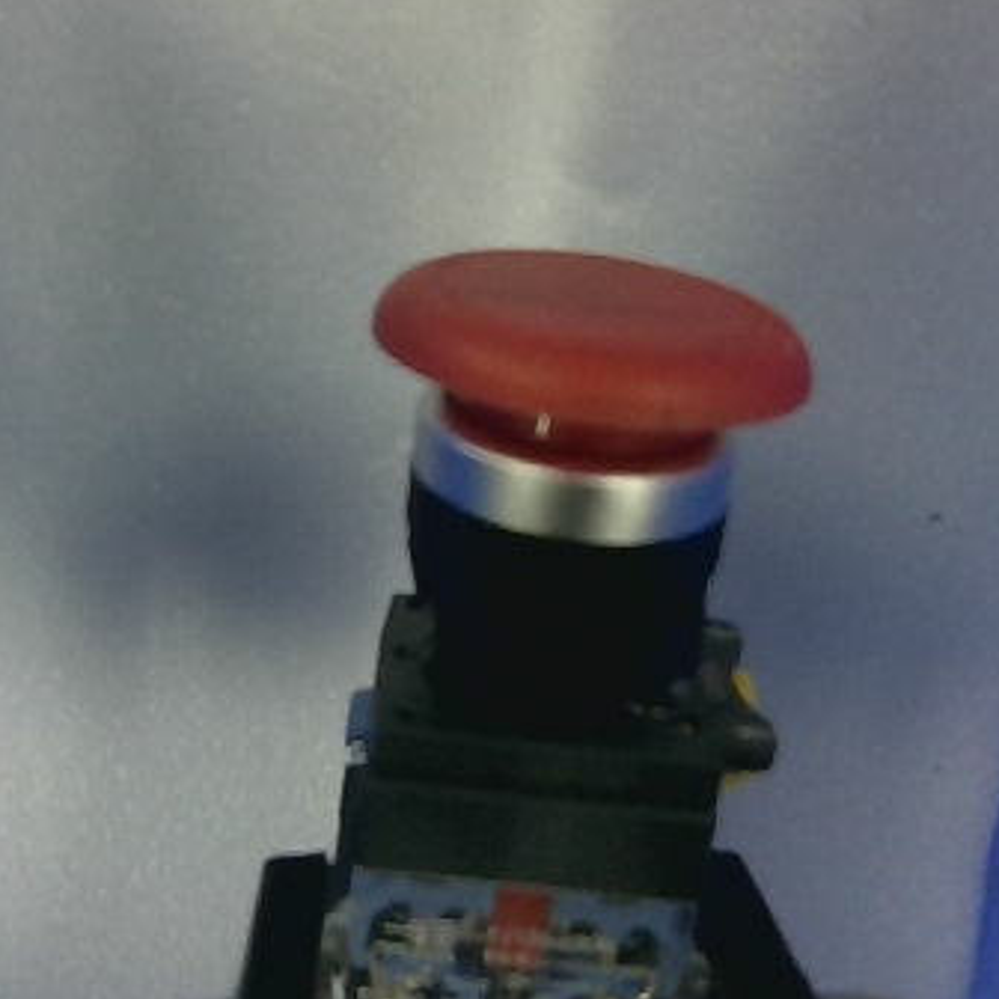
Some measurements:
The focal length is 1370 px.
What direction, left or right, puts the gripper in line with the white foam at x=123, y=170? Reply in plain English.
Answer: Measured against the claw, the white foam at x=123, y=170 lies left.
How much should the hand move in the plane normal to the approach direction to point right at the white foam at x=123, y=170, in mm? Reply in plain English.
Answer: To line the gripper up with the white foam at x=123, y=170 in its own frame, it should move 48 millimetres to the left and 91 millimetres up.
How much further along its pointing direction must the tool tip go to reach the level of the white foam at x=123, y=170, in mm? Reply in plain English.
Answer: Along the gripper's pointing direction, the white foam at x=123, y=170 lies ahead of the fingertips by 26 millimetres.
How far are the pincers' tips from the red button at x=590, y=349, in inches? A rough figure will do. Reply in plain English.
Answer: Straight-line range from the fingertips to the red button at x=590, y=349: 3 inches.
